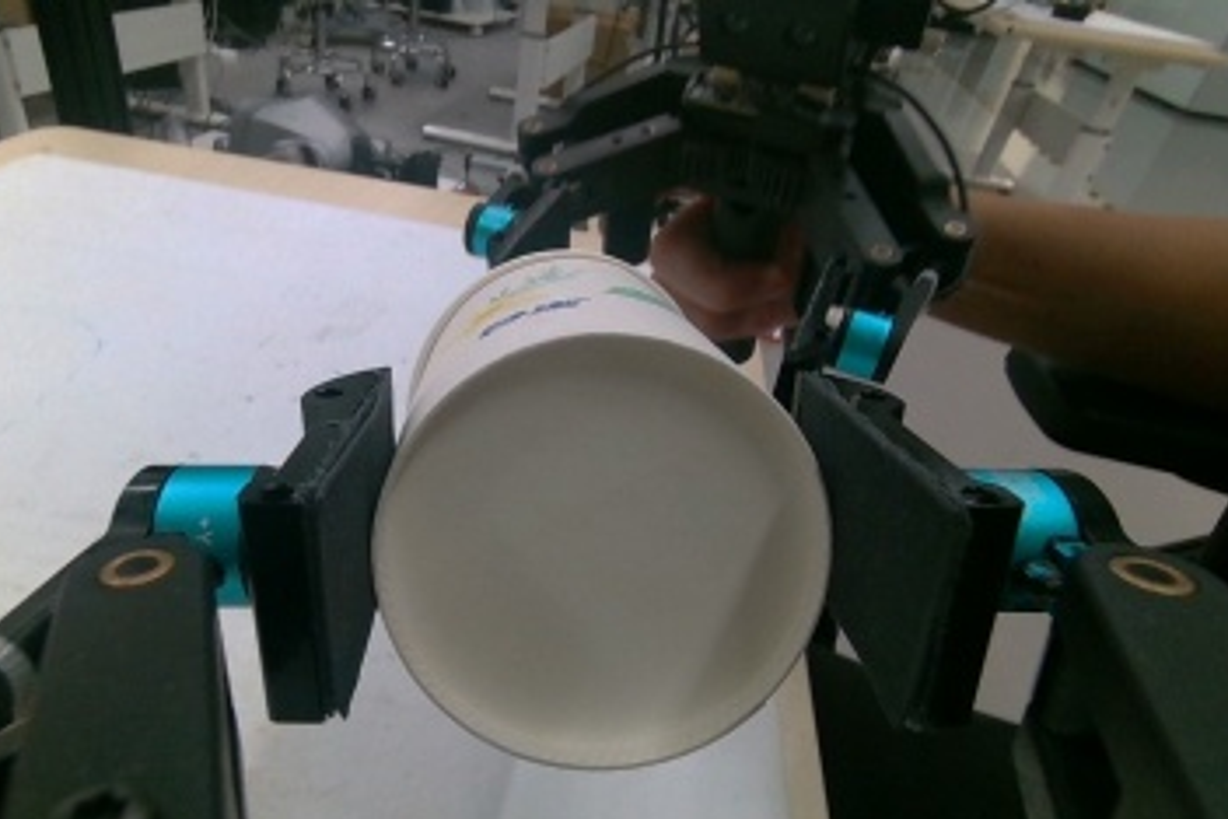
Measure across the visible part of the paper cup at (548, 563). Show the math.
Real size ~ 5.1 cm
Edge pixels: (425, 687), (739, 373)
Apparent size = sqrt((739 - 425)**2 + (687 - 373)**2) = 444 px
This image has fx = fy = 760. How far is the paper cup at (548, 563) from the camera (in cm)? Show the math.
Depth = focal length * real size / apparent size = 760 * 5.1 / 444 = 8.7 cm
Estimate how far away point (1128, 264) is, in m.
0.29
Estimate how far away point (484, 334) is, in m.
0.10
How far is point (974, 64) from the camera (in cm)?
329.6
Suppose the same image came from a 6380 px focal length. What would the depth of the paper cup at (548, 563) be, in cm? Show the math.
Depth = focal length * real size / apparent size = 6380 * 5.1 / 444 = 73.3 cm
